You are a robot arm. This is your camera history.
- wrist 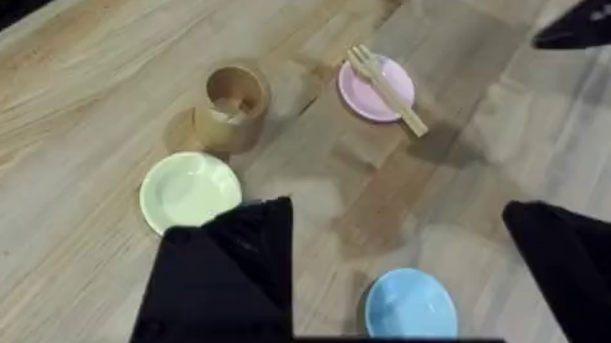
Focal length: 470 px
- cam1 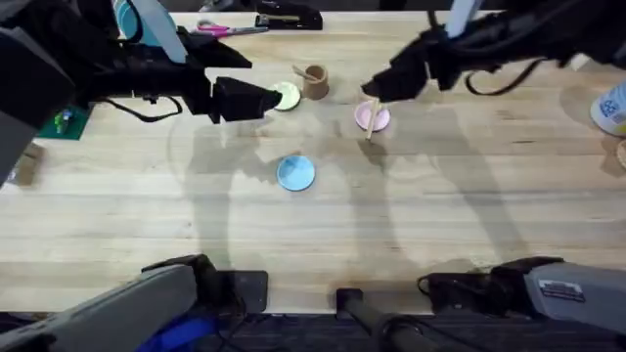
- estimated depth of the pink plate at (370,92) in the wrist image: 47.0 centimetres
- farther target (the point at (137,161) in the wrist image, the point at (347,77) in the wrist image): The point at (347,77) in the wrist image
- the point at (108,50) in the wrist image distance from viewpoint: 42.3 centimetres
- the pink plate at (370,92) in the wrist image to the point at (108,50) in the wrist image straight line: 25.1 centimetres
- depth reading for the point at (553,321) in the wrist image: 41.6 centimetres
